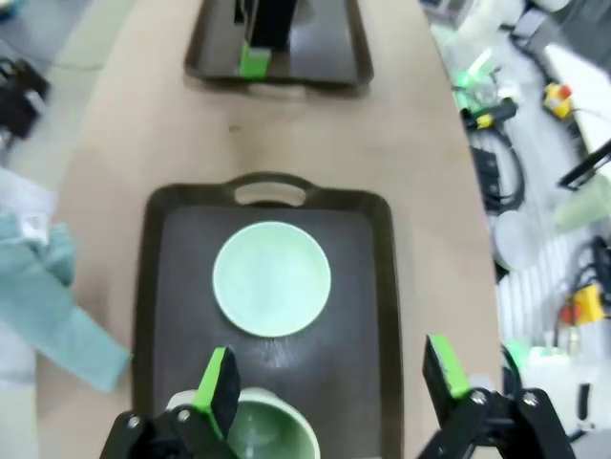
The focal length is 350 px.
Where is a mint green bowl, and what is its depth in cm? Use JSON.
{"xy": [272, 279], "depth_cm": 33.6}
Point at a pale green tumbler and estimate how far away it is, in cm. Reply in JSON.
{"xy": [268, 431], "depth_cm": 32.6}
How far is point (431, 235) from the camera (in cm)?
43.5
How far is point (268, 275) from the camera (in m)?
0.337
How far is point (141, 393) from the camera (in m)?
0.311
